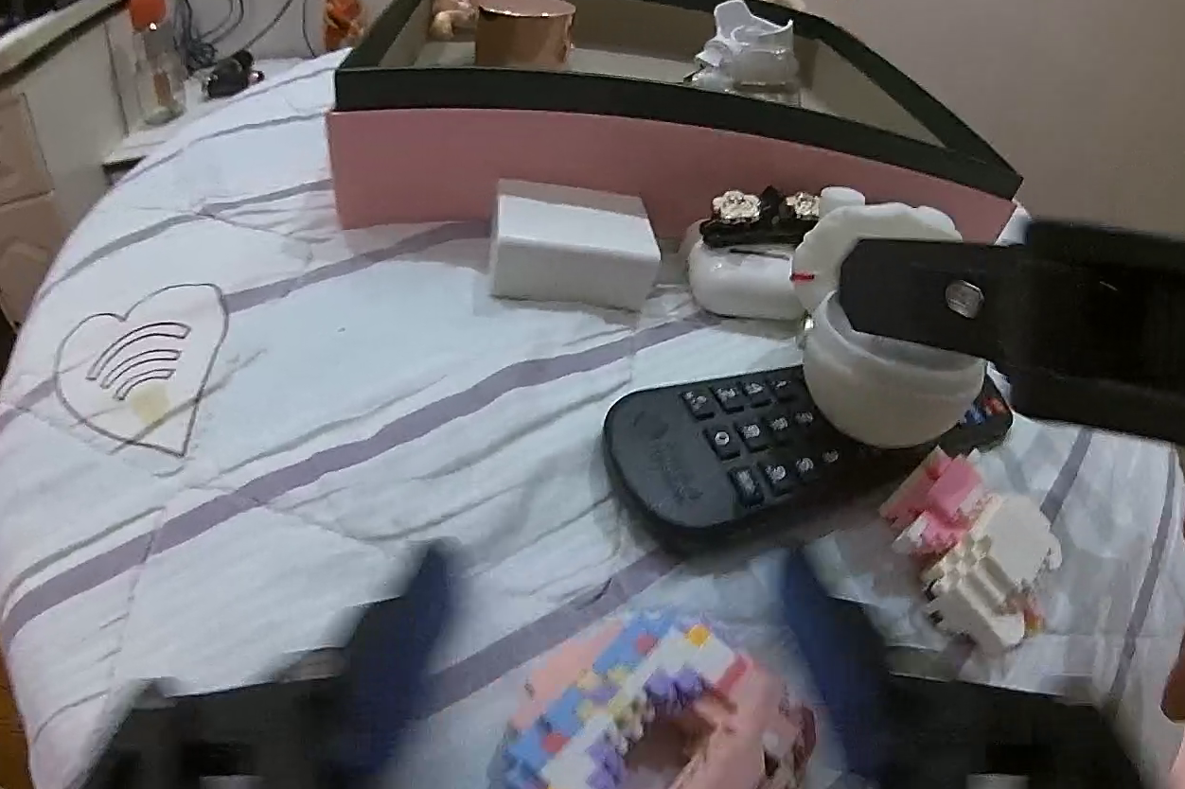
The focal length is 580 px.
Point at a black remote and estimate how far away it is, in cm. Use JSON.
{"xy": [718, 458], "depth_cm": 13.5}
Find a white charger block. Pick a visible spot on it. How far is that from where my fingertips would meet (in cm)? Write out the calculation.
Where the fingertips would meet: at (607, 549), depth ≈ 13.1 cm
White charger block: at (576, 254), depth ≈ 16.4 cm
Ahead = object depth − fingertip depth = 16.4 − 13.1 = 3.3 cm
Right of the fingertips ≈ -0.9 cm
Down from the fingertips ≈ -7.6 cm
Total distance = √(ahead² + right² + down²) = √(3.3² + (-0.9)² + (-7.6)²) = 8.3 cm
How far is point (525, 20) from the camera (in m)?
0.214
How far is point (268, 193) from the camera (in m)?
0.186
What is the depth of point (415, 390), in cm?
14.3
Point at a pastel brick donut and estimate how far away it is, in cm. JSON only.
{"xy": [662, 761], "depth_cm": 9.3}
